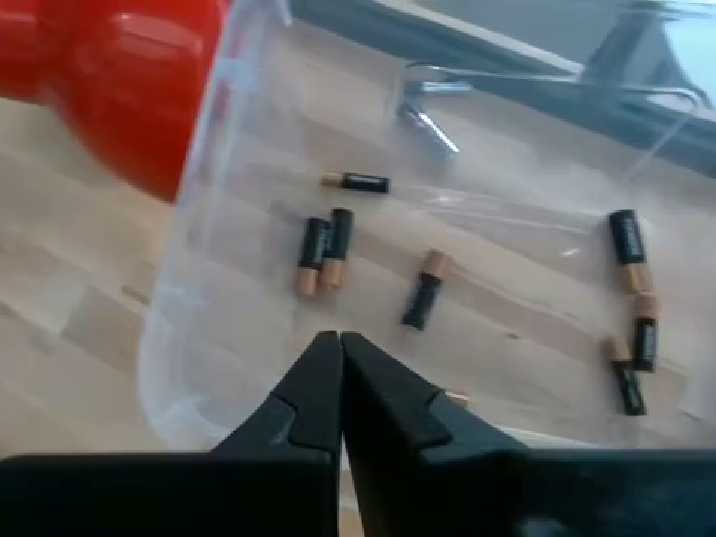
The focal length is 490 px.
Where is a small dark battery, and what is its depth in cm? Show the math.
Pixel: (615, 348)
Opposite edges: (613, 337), (637, 415)
Size in pixels = √((637 - 613)² + (415 - 337)²) = 82 px
Physical size ≈ 4.4 cm
Depth = focal length × physical size / size in pixels = 490 × 4.4 / 82 = 26.3 cm
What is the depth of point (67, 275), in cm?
32.4
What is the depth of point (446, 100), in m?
0.324
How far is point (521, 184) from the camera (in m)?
0.306
